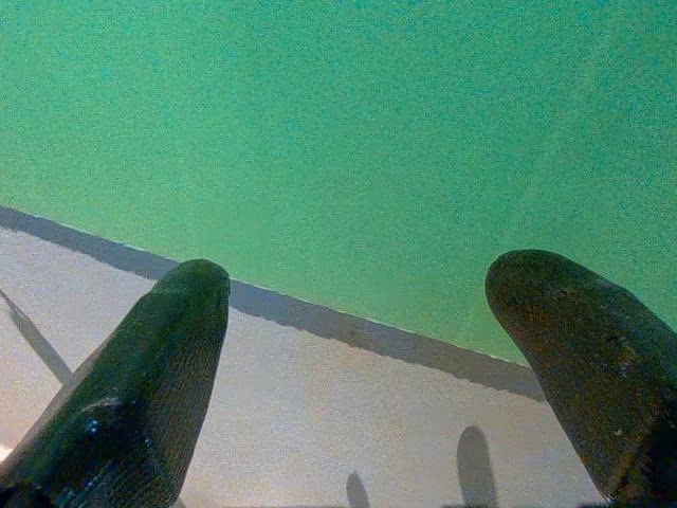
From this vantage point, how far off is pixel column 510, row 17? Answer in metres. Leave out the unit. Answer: 0.090
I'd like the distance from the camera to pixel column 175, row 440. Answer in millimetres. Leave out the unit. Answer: 68
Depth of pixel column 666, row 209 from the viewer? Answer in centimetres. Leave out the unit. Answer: 10.4
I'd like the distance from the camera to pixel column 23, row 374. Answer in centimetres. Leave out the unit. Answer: 32.5
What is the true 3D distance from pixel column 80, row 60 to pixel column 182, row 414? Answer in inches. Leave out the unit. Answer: 4.4
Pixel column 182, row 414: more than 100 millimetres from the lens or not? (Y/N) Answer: N.
